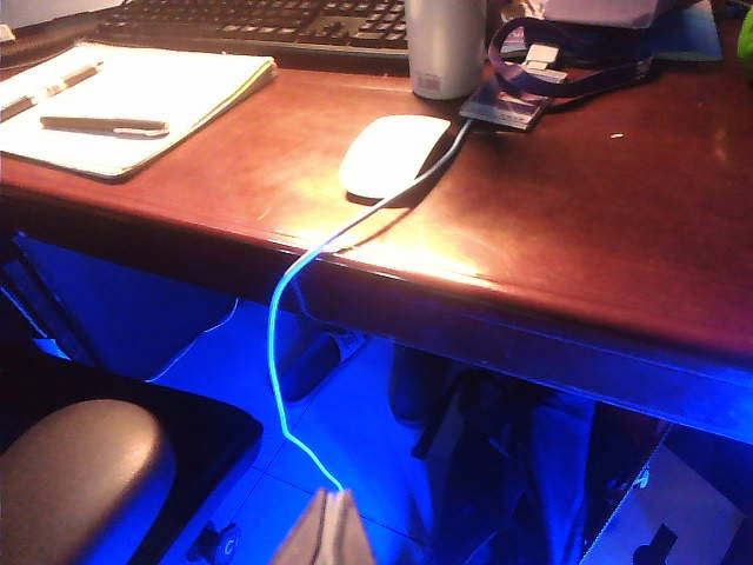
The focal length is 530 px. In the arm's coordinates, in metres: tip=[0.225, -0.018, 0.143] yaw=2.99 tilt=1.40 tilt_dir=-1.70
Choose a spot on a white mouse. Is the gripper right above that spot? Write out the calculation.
White mouse: at (393, 155)
Spot straight below the gripper: below the picture
Offset right in the picture ~ 0.000 m
Offset up in the picture ~ 0.306 m
Picture right, in the arm's axes = (cos(yaw), sin(yaw)) = (cos(2.99), sin(2.99)) = (-0.989, 0.151)
Picture up, in the arm's axes = (-sin(yaw), cos(yaw)) = (-0.151, -0.989)
Move = offset right * picture right + offset up * picture up = 0.000 * (-0.989, 0.151) + 0.306 * (-0.151, -0.989) = (-0.046, -0.303) m
New position = tip + move = (0.225, -0.018) + (-0.046, -0.303) = (0.179, -0.321) m
Length of the move = sqrt((-0.046)**2 + (-0.303)**2) = 0.306 m
Lined up (within 0.02 m)? 0.306 >= 0.02, so no
